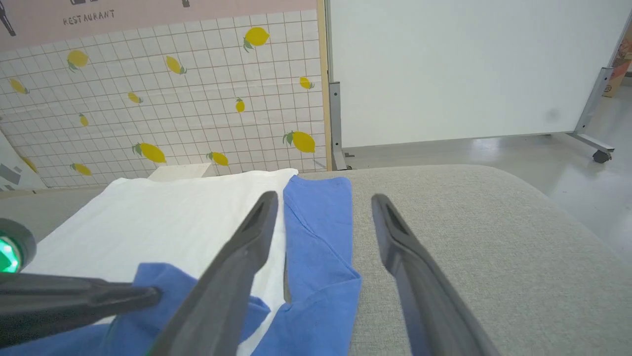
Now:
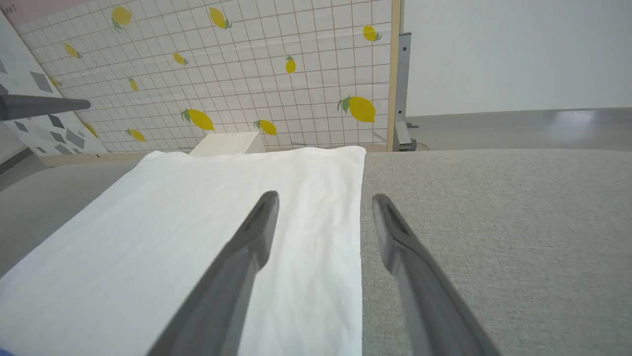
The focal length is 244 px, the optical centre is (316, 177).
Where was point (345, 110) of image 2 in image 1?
[290, 142]
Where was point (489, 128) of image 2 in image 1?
[408, 155]
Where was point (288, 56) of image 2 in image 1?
[238, 98]
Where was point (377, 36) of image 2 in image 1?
[311, 85]
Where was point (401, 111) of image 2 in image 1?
[337, 143]
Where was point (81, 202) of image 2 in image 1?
[53, 223]
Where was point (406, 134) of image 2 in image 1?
[342, 162]
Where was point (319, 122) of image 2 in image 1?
[267, 153]
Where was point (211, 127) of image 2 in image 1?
[163, 160]
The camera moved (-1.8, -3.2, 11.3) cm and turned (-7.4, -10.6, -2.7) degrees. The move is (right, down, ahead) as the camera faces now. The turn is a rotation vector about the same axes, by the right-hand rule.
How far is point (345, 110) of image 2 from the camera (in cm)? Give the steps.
In image 1: (290, 142)
Lens distortion: small
Corrected for the turn = (290, 142) rotated by (7.4, 10.6, 2.7) degrees = (338, 109)
Disparity in x = 338 - 345 = -7 px, too small to triangulate
Depth ≈ 78.7 cm
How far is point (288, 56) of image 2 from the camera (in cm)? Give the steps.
In image 1: (238, 98)
Lens distortion: small
Corrected for the turn = (238, 98) rotated by (7.4, 10.6, 2.7) degrees = (287, 63)
Disparity in y = 63 - 56 = 7 px, too small to triangulate
Depth ≈ 71.1 cm
